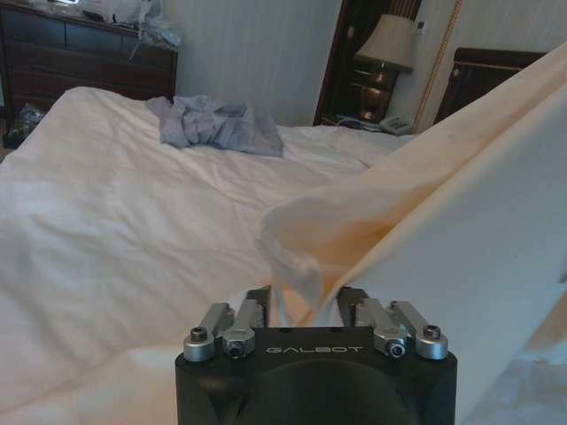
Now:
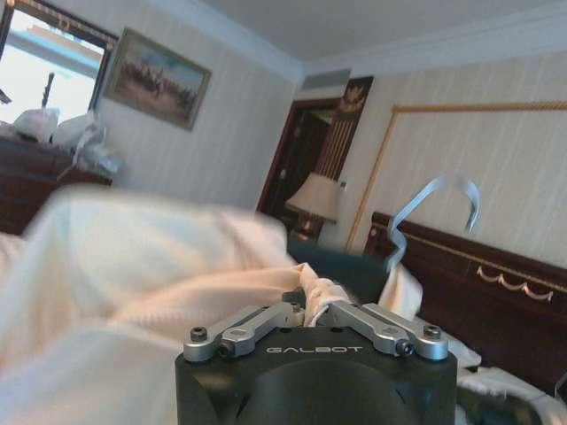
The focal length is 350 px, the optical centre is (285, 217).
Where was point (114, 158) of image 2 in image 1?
[175, 30]
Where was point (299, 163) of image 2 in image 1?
[368, 15]
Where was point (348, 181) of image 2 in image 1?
[428, 17]
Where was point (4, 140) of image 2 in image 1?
[74, 20]
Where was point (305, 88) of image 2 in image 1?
out of view
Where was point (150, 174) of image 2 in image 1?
[212, 48]
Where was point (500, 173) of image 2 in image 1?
out of view
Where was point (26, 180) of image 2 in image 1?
[102, 61]
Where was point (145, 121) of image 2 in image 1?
out of view
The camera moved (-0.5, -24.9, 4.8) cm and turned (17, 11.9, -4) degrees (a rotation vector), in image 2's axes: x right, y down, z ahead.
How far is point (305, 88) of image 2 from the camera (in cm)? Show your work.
Match in image 1: out of view, so can't triangulate
Estimated depth: about 374.6 cm
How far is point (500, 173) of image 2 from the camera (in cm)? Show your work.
Match in image 1: out of view, so can't triangulate
Estimated depth: about 190.4 cm
